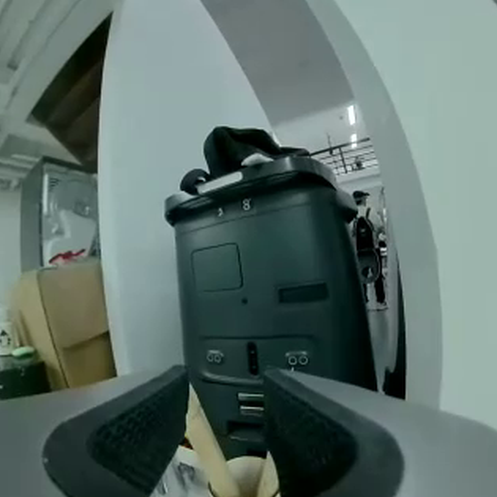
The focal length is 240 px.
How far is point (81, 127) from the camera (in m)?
1.89
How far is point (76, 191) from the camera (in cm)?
148.7
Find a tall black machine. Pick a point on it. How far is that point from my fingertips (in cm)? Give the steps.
Where the fingertips would meet: at (208, 360), depth ≈ 10.7 cm
Tall black machine: at (270, 273), depth ≈ 57.5 cm
Forward = object depth − fingertip depth = 57.5 − 10.7 = 46.8 cm
Right of the fingertips ≈ 12.4 cm
Down from the fingertips ≈ 0.9 cm
Straight-line distance = √(forward² + right² + down²) = √(46.8² + 12.4² + 0.9²) = 48.4 cm
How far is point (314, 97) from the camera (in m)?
4.89
